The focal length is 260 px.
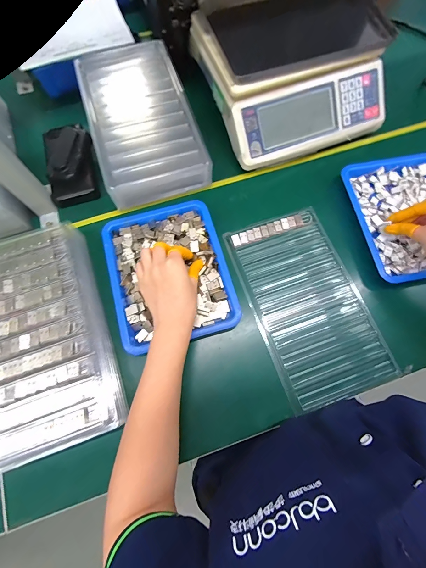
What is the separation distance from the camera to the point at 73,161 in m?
0.45

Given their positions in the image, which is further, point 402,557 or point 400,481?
point 400,481

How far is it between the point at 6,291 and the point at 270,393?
39.6cm

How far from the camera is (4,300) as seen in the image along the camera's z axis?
14.10 inches

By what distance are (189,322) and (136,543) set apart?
0.681 ft

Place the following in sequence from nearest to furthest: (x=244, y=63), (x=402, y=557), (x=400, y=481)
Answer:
(x=402, y=557), (x=400, y=481), (x=244, y=63)

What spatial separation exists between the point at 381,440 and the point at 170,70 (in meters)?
0.62

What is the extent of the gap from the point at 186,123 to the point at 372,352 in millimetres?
468

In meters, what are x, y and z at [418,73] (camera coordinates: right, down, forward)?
(0.466, -0.477, 0.598)

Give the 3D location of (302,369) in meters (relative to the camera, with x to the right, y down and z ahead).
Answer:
(0.128, 0.122, 0.379)

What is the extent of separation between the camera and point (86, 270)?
0.40 metres

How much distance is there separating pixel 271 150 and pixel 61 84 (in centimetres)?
43.0

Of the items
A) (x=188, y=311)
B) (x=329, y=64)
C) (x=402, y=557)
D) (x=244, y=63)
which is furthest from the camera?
(x=244, y=63)

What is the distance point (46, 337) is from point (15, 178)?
9.01 inches

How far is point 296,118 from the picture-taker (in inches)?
17.38

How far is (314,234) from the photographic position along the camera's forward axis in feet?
1.45

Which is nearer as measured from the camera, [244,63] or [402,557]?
[402,557]

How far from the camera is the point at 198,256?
0.41 m

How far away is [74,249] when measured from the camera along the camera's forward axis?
15.48 inches

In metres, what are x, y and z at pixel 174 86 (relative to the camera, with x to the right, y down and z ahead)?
(-0.069, -0.354, 0.473)

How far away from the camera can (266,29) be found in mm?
612

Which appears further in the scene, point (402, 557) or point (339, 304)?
point (339, 304)

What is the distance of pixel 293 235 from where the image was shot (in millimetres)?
444
